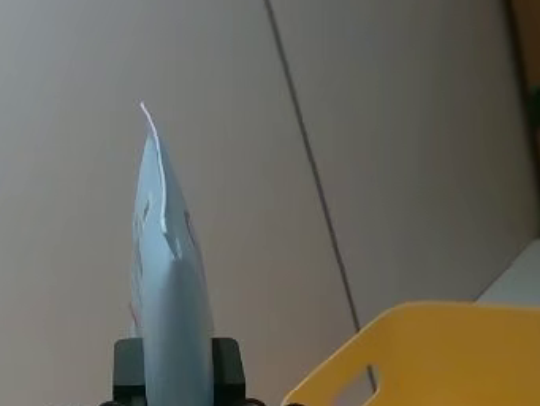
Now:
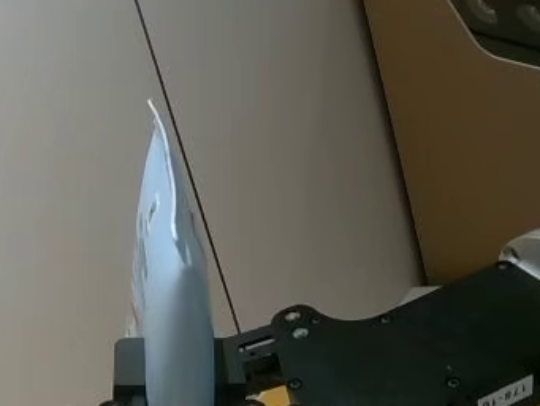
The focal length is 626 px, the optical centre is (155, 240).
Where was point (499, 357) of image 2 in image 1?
moved
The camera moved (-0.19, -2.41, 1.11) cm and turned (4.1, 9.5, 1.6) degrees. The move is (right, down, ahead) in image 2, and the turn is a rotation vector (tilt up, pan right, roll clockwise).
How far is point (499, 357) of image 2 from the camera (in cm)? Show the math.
Same point in image 1: it moved, so can't triangulate
Estimated depth ≈ 19.6 cm
